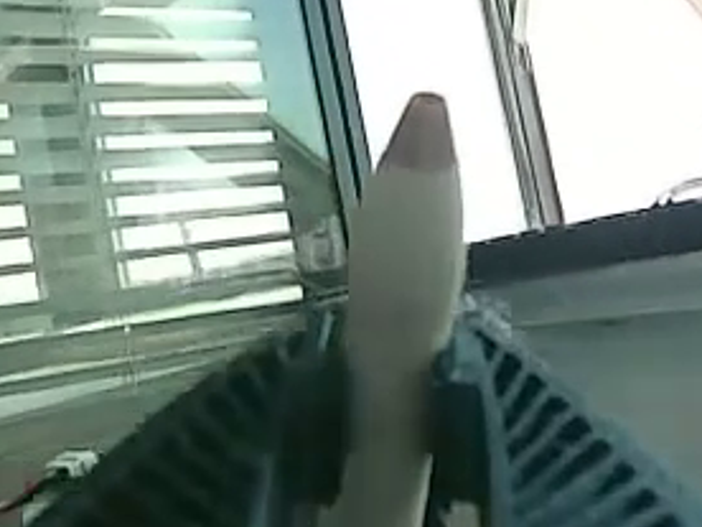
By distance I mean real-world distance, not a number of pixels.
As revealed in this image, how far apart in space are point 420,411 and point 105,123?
0.64 m

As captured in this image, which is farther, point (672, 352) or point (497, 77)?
point (497, 77)

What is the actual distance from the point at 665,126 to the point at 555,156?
12.5 cm

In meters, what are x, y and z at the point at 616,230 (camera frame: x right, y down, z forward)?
(0.137, -0.016, 0.583)

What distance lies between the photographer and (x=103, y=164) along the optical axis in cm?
73.5

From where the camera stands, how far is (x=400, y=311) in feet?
0.41

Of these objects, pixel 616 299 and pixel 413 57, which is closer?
pixel 616 299

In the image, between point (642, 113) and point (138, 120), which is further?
point (642, 113)

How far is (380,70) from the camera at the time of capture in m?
0.79

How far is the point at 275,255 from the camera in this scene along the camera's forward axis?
781mm

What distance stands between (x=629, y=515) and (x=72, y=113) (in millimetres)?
670

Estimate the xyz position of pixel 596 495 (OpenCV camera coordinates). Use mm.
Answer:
(21, 20, 101)

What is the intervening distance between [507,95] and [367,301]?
738 millimetres

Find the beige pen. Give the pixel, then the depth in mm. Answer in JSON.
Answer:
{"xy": [382, 306], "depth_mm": 124}

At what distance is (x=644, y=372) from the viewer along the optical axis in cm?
63.7

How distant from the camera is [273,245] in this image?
0.78 metres

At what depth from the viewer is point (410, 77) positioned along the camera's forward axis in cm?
80.0

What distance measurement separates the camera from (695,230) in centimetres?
54.4
